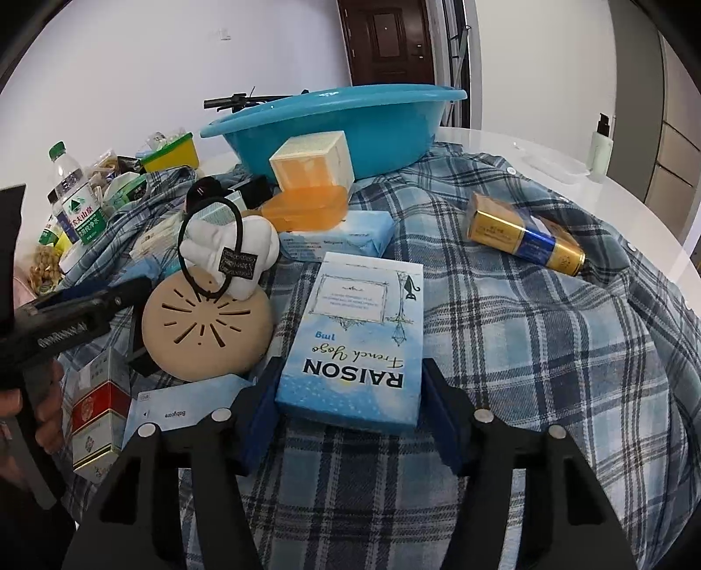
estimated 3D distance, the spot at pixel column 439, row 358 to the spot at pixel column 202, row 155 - 1.228 meters
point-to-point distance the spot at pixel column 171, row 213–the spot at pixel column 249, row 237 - 0.241 meters
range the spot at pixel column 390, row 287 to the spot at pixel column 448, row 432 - 0.074 meters
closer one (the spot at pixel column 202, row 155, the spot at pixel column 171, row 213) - The spot at pixel column 171, row 213
